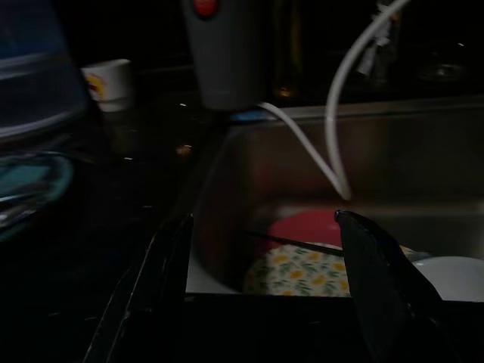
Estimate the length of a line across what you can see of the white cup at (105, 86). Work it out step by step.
Physical size ~ 7.7 cm
Endpoints: (89, 90), (131, 82)
Size in pixels = sqrt((131 - 89)**2 + (90 - 82)**2) = 43 px
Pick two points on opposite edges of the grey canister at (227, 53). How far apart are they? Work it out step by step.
Physical size ~ 10.7 cm
Endpoints: (193, 55), (262, 52)
Size in pixels = sqrt((262 - 193)**2 + (55 - 52)**2) = 69 px
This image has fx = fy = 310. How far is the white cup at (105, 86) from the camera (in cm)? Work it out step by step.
Distance = focal length * physical size / size in pixels = 310 * 7.7 / 43 = 55.5 cm
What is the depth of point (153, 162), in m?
0.35
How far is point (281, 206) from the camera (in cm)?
56.1
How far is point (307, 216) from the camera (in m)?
0.54
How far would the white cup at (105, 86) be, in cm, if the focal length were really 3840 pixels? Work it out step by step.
Distance = focal length * physical size / size in pixels = 3840 * 7.7 / 43 = 687.6 cm
